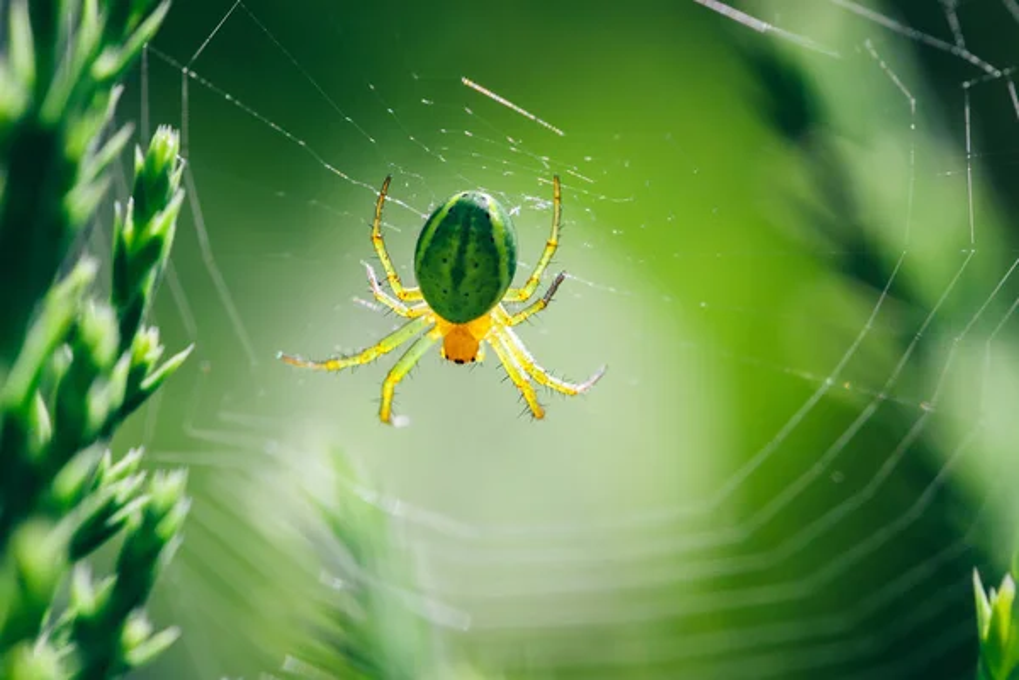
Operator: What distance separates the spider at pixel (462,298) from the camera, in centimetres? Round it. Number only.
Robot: 7
